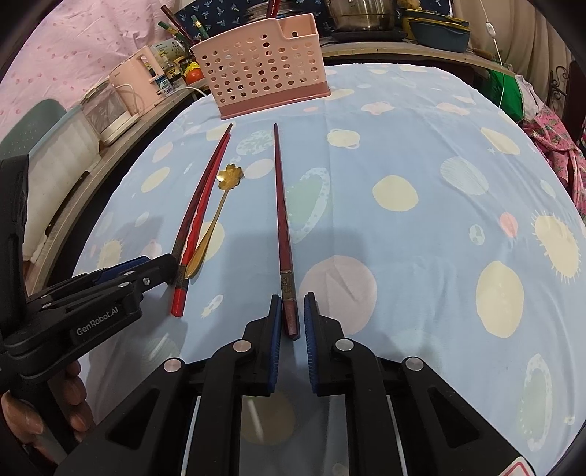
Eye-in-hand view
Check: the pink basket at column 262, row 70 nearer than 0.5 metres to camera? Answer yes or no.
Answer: Yes
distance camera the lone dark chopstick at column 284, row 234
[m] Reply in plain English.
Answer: From where the picture was taken, the lone dark chopstick at column 284, row 234 is about 0.153 metres away.
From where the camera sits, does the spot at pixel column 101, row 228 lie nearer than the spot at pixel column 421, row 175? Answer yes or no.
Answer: No
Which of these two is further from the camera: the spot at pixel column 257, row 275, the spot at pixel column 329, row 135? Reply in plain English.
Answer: Seen from the camera, of the spot at pixel column 257, row 275 and the spot at pixel column 329, row 135 the further one is the spot at pixel column 329, row 135.
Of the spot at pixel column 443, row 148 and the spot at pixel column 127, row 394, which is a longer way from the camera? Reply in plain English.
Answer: Out of the spot at pixel column 443, row 148 and the spot at pixel column 127, row 394, the one further from the camera is the spot at pixel column 443, row 148.
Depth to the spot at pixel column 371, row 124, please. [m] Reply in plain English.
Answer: In camera coordinates, the spot at pixel column 371, row 124 has a depth of 0.206 metres.
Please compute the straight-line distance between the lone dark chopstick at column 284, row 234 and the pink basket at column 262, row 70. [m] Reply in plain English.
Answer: Taking depth into account, the lone dark chopstick at column 284, row 234 and the pink basket at column 262, row 70 are 0.269 metres apart.
